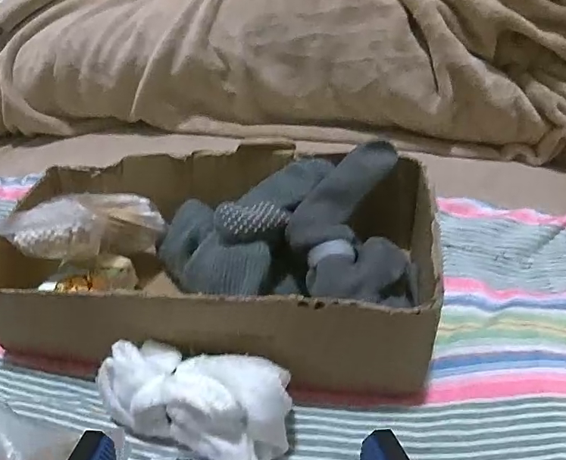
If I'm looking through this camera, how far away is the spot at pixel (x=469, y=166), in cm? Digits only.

44.3

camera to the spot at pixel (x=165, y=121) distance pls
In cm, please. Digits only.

52.6

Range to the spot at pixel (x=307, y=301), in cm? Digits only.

17.7

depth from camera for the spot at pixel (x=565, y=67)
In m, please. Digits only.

0.409

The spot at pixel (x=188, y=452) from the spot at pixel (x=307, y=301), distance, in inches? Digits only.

3.7

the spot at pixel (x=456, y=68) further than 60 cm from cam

Nope

